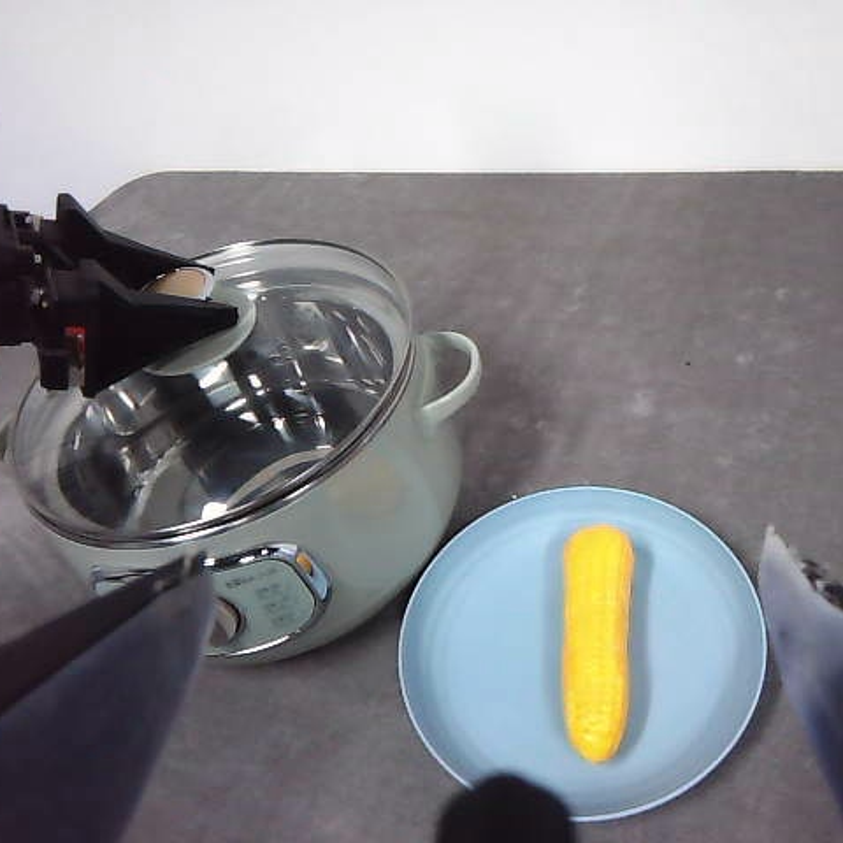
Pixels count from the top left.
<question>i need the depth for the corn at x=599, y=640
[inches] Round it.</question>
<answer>16</answer>
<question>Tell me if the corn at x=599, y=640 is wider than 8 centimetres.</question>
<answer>no</answer>
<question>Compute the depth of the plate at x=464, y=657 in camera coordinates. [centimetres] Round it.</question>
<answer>45</answer>
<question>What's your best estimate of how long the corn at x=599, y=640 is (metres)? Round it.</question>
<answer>0.13</answer>
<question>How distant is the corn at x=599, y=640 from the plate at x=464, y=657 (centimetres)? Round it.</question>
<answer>9</answer>
